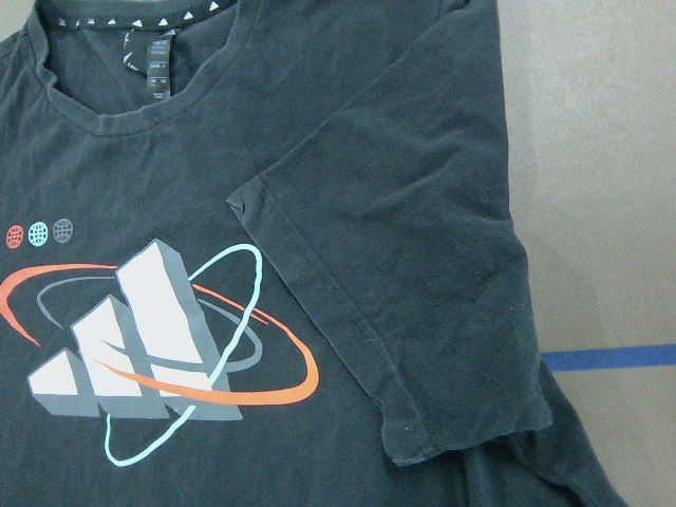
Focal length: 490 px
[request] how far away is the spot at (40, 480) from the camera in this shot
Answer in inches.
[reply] approx. 13in
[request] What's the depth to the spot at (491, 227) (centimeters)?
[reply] approx. 24cm
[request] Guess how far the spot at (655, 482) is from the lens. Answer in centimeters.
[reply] approx. 22cm
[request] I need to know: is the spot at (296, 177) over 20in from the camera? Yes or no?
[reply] no
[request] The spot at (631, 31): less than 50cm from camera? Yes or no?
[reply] yes
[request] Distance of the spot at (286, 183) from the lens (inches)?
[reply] approx. 12in
